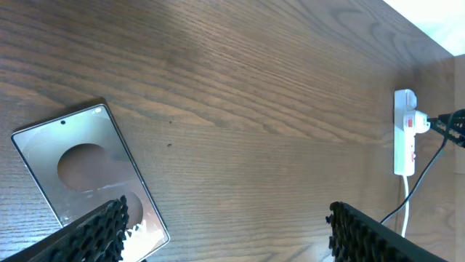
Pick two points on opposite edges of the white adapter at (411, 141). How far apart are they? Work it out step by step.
Actual size ≈ 20.5 cm
Edges: (411, 90), (411, 175)
Size in pixels = 175 − 90 = 85 px
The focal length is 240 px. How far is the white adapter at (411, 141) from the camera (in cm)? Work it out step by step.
Depth = focal length × actual size / size in pixels = 240 × 20.5 / 85 = 57.9 cm
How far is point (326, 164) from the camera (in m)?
0.43
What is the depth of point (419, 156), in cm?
66.3
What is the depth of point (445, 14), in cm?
62.3
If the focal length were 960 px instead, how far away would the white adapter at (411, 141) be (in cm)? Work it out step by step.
Depth = focal length × actual size / size in pixels = 960 × 20.5 / 85 = 231.5 cm
